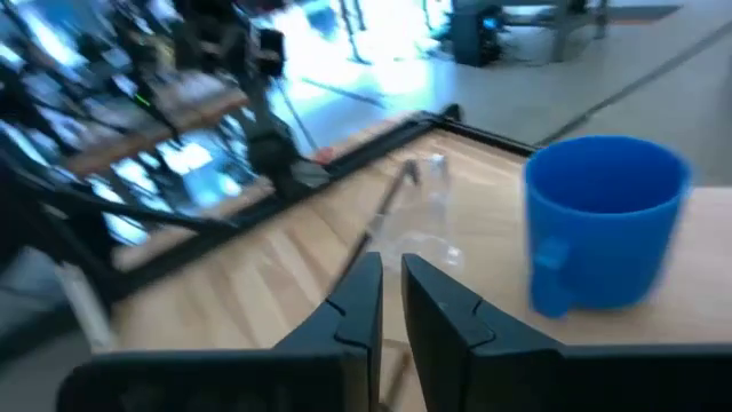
Operator: Would moving the gripper 10 in in its pointing direction leave it still before the blue mug at (606, 181)?
A) Yes B) No
Robot: B) No
Operator: How far must I translate sideways so my jaws align with the blue mug at (606, 181)?
A) right by 6.0 in B) left by 6.0 in
Robot: A) right by 6.0 in
